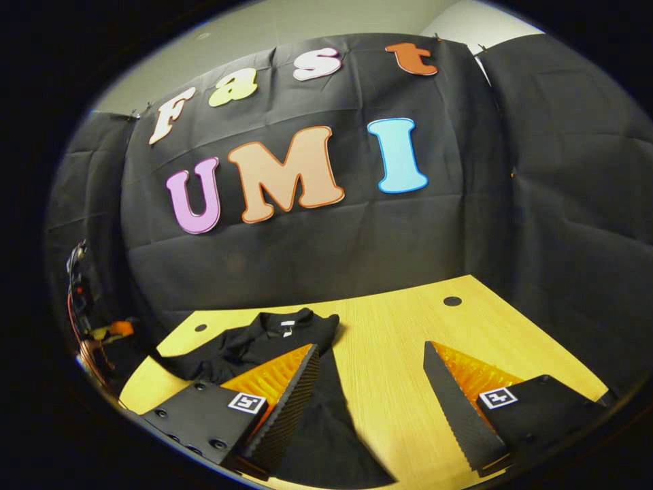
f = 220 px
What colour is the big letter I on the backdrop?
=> Light blue
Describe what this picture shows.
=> A fisheye view shows two gripper fingers over a table with a black collared garment on it, in front of a dark cloth backdrop with colourful letters spelling "Fast UMI".
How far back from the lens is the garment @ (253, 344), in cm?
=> 45.9 centimeters
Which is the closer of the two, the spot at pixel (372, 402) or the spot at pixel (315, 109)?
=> the spot at pixel (372, 402)
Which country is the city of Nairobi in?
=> Nairobi is in Kenya.
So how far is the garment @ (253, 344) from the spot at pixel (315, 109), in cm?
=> 80.7 centimeters
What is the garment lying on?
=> It is lying on a light yellow wooden table.
